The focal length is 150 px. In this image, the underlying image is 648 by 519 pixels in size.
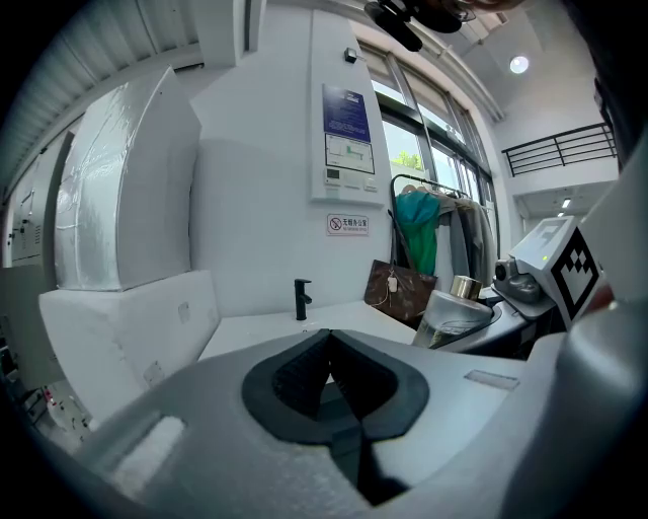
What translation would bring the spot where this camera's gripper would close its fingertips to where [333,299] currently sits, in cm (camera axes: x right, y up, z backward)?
(3.8, -17.1, -67.0)

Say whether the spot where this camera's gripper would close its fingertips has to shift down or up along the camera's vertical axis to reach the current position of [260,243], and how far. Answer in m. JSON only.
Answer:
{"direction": "up", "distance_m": 0.111}

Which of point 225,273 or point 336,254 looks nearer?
point 225,273

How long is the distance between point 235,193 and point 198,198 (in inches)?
6.89

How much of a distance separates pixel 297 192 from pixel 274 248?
0.296 m

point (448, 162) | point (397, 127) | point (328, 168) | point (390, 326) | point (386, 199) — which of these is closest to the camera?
point (390, 326)

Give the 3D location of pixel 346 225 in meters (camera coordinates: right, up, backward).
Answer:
(0.116, 0.165, -0.798)

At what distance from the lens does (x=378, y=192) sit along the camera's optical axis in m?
0.808

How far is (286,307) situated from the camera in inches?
27.63

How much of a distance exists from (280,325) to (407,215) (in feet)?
2.924

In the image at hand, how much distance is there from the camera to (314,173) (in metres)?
0.693

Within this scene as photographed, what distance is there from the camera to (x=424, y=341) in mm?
124

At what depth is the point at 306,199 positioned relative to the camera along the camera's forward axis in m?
0.725

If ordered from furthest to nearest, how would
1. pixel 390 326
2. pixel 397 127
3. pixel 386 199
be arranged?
pixel 397 127
pixel 386 199
pixel 390 326

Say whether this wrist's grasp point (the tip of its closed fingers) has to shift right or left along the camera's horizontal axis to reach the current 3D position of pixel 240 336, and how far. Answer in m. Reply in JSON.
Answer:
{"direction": "left", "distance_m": 0.314}

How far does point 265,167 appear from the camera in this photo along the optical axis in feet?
2.144

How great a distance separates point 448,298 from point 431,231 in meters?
0.864

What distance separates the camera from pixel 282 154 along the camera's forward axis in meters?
0.676

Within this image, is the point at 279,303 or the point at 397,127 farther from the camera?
the point at 397,127

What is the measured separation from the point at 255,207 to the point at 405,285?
32.52 inches

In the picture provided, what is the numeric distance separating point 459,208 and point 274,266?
3.540 feet

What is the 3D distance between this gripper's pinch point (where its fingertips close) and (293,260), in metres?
0.622

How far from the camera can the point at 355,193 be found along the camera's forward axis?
762mm

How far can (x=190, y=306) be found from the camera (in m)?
0.395

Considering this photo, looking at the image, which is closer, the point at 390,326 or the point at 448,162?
the point at 390,326

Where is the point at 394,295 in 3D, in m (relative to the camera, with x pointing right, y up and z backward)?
(0.356, -0.199, -0.732)

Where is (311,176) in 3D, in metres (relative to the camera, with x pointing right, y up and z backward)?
(-0.066, 0.393, -0.702)
